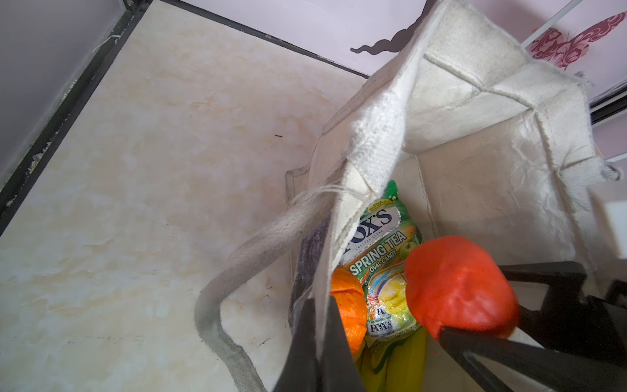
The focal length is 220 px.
In camera coordinates, the surface at x=216, y=30 has a depth of 17 inches.
The depth of the surface at x=457, y=230 is 10 inches.
The camera is separated from the surface at x=437, y=131 by 9 inches.
The z-distance from the camera to the surface at x=126, y=170 is 12 inches.
Straight-line distance, the surface at x=319, y=310 to the surface at x=126, y=170: 13 inches.
From the viewpoint of this photo, the surface at x=142, y=116 is 13 inches away.
The surface at x=437, y=131 and the surface at x=216, y=30 are 18 inches apart.
